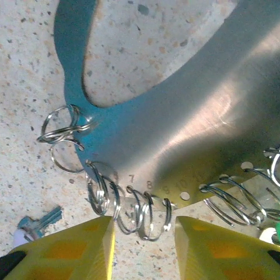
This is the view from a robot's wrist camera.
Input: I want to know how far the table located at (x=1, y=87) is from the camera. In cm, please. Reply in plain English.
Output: About 13.9 cm from the camera.
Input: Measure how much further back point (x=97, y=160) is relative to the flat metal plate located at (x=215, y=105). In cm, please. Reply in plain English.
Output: Point (x=97, y=160) sits 3.1 cm further back.
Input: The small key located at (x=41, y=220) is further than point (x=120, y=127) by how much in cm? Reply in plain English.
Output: The small key located at (x=41, y=220) is 4.3 cm farther back.
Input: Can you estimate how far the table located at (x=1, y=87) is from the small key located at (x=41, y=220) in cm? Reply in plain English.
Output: 9.1 cm or so.
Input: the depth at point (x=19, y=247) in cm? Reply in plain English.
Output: 6.7 cm, roughly.
